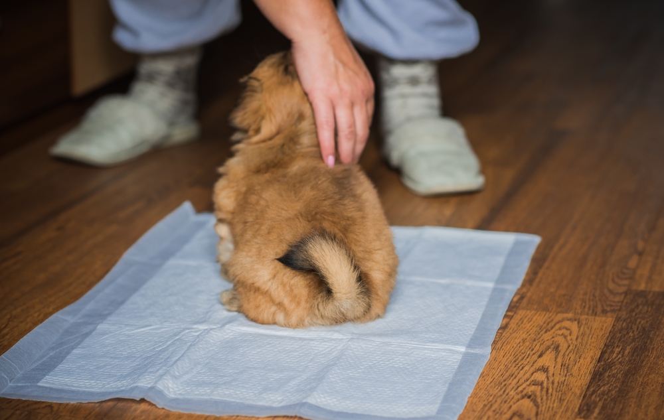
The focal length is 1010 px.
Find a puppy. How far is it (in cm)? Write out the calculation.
Pixel: (297, 215)
Edge pixels: (253, 72), (329, 323)
Size in the image = √((329 − 253)² + (323 − 72)²) = 262 px
Real size ≈ 26.2 cm
Depth = focal length × real size / size in the image = 1010 × 26.2 / 262 = 101.0 cm
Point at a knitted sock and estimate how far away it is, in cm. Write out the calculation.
Pixel: (168, 83)
Edge pixels: (159, 115), (178, 50)
Size in the image = √((178 − 159)² + (115 − 50)²) = 68 px
Real size ≈ 10.1 cm
Depth = focal length × real size / size in the image = 1010 × 10.1 / 68 = 150.0 cm
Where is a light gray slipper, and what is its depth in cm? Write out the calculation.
Pixel: (121, 133)
Edge pixels: (50, 148), (196, 123)
Size in the image = √((196 − 50)² + (148 − 123)²) = 148 px
Real size ≈ 21.4 cm
Depth = focal length × real size / size in the image = 1010 × 21.4 / 148 = 146.0 cm
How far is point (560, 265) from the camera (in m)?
1.10
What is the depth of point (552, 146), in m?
1.43
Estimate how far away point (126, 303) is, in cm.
107.8
